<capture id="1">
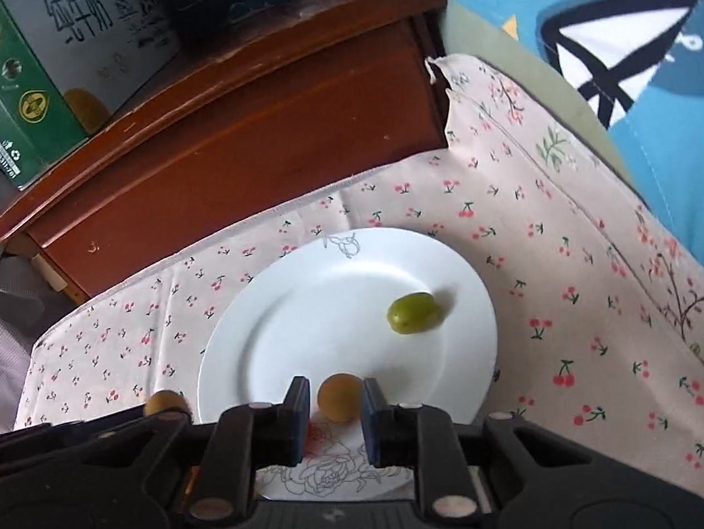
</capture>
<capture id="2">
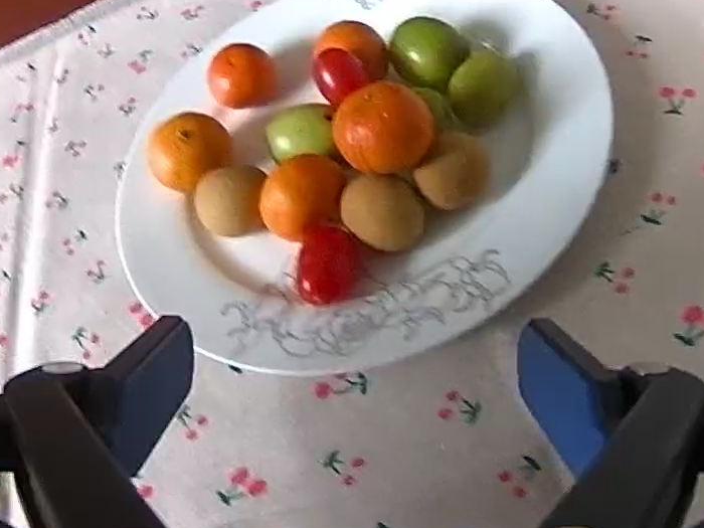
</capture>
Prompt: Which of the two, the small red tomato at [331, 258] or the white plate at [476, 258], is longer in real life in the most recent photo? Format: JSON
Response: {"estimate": "white plate"}

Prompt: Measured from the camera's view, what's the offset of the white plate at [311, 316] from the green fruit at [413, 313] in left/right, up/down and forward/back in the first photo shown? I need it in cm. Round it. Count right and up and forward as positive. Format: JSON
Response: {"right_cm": -6, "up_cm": 0, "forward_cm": 6}

